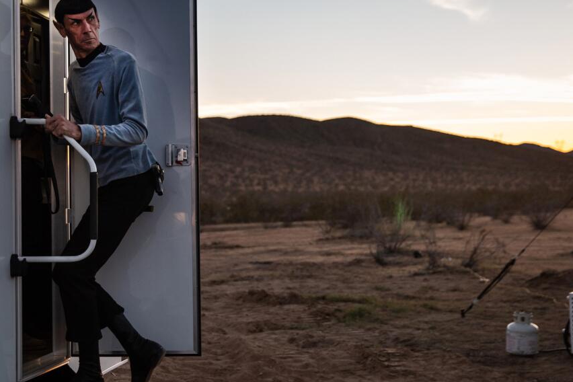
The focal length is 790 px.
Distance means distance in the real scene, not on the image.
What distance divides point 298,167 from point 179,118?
59175 mm

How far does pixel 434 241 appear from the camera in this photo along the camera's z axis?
15.2 metres

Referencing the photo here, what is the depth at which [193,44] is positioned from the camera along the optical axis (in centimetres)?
405

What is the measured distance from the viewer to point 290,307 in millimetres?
10620

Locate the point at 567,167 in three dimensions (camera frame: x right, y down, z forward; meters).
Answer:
(26.40, -2.18, 74.48)

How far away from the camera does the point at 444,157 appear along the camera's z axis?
250 ft

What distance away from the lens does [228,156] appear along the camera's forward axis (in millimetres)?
62066

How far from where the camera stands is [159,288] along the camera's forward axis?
4.10 metres

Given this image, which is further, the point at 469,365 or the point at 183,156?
the point at 469,365

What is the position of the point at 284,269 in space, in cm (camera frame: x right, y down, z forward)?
(-4, 145, 1464)

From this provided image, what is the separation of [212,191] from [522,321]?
41.9 metres

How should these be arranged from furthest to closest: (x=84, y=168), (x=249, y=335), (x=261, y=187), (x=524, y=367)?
(x=261, y=187) > (x=249, y=335) > (x=524, y=367) > (x=84, y=168)

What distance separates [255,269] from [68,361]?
1090 centimetres

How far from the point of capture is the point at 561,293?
11.4m

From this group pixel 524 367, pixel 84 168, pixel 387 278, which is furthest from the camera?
pixel 387 278

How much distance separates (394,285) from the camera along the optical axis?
41.0 feet

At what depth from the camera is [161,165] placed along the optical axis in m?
4.08

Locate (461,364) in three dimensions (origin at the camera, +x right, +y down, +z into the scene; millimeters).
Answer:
(1619, 1607, 7345)

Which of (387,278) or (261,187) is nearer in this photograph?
(387,278)

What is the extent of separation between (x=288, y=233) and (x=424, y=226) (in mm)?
4110

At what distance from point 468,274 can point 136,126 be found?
10.8m

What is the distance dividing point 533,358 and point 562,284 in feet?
16.5

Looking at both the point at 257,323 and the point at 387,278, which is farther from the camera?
the point at 387,278
